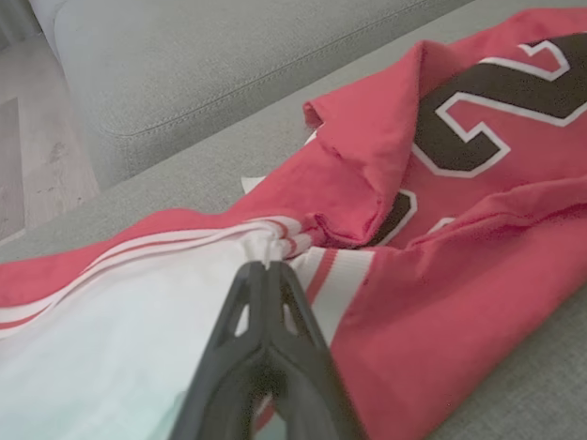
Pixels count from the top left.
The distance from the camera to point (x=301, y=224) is 15.4 cm.
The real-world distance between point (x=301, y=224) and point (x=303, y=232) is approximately 0.3 cm.
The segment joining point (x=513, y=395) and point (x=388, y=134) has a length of 8.8 cm.
